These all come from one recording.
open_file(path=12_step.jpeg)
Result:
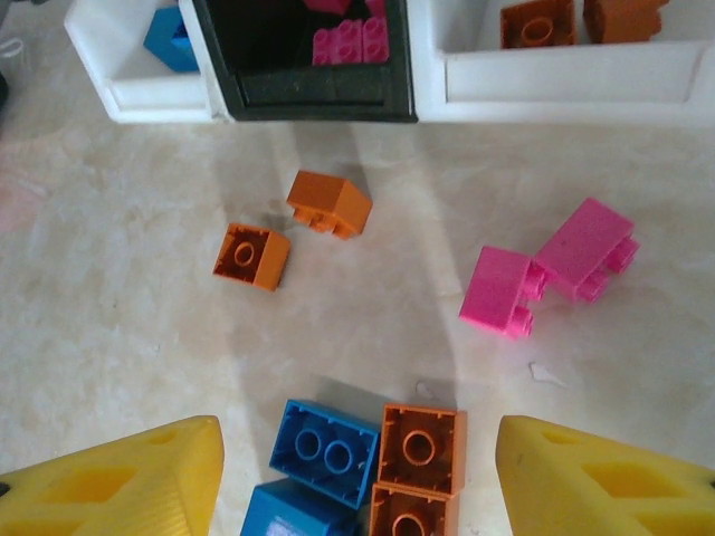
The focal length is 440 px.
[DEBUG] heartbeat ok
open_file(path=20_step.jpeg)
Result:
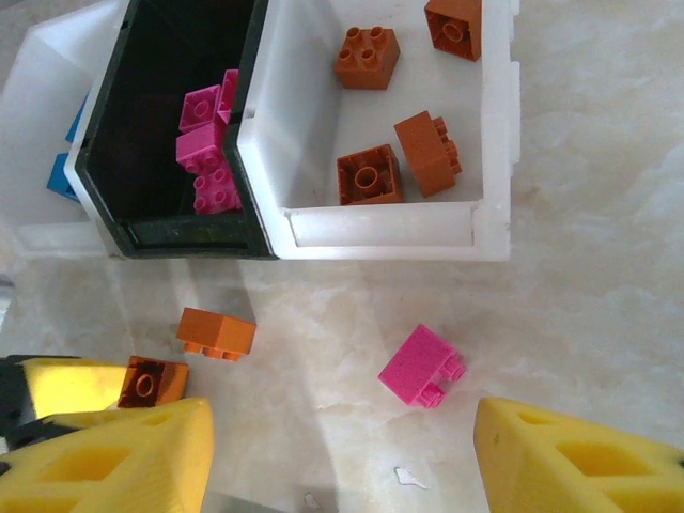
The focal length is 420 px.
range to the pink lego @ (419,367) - 0.183 m
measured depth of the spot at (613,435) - 0.072 m
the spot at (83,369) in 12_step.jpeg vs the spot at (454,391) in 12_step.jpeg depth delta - 0.110 m
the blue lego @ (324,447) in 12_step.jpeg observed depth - 0.195 m
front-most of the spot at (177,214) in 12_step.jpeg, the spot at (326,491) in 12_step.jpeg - the spot at (326,491) in 12_step.jpeg
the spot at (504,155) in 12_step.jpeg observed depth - 0.216 m
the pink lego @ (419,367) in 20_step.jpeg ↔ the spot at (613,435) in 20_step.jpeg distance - 0.114 m
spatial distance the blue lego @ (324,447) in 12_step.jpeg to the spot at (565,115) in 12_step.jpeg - 0.174 m
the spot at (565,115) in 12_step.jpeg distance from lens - 0.177 m
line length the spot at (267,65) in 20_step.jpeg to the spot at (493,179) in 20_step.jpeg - 0.124 m
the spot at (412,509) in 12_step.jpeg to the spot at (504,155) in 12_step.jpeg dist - 0.165 m
